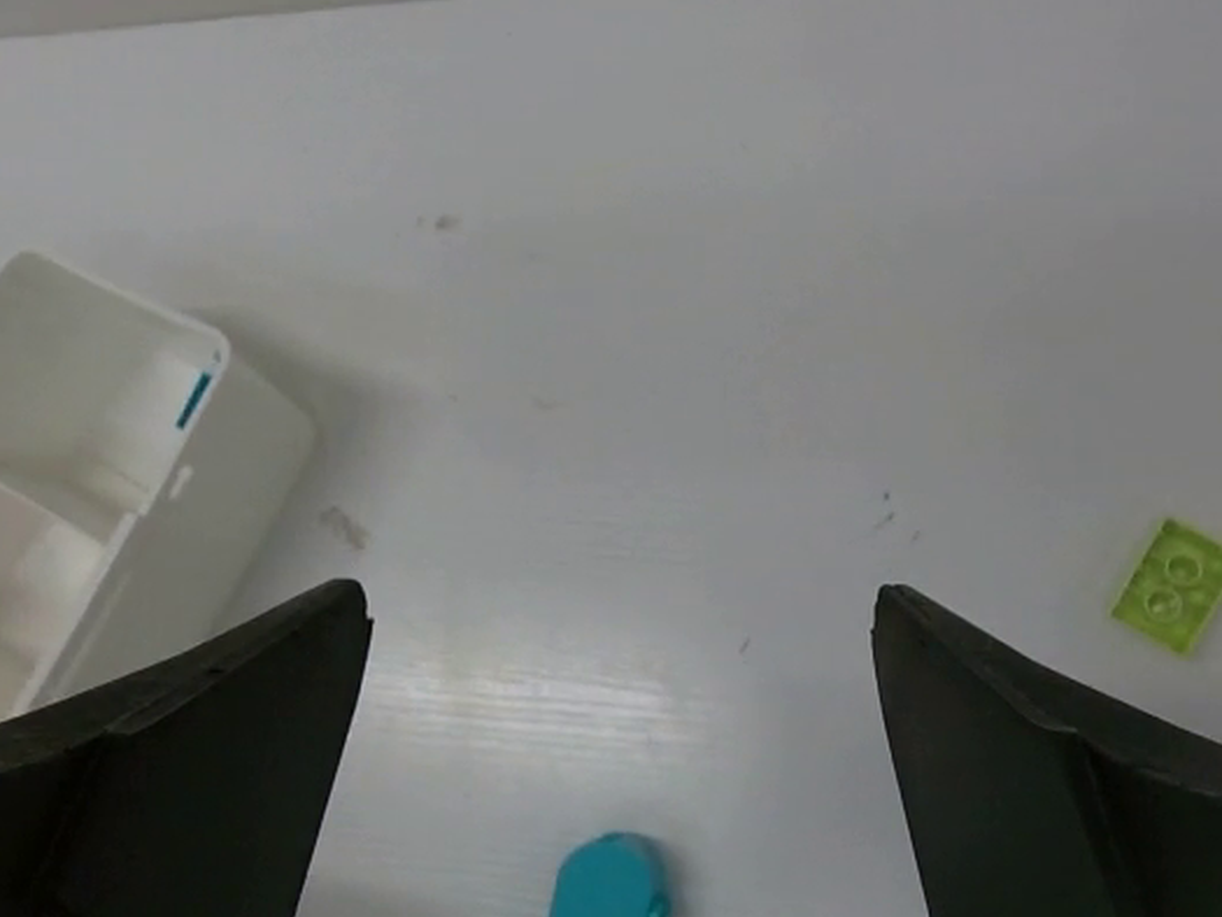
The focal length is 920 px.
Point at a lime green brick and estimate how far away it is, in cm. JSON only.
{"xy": [1176, 587], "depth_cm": 35.2}
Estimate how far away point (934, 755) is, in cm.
11.7
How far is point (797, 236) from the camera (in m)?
0.44
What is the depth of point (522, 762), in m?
0.40
